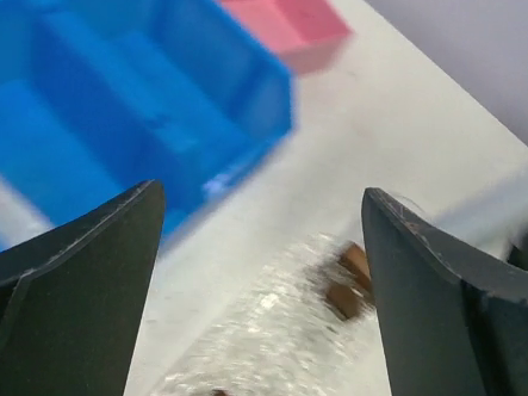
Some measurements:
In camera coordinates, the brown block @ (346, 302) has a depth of 43 cm.
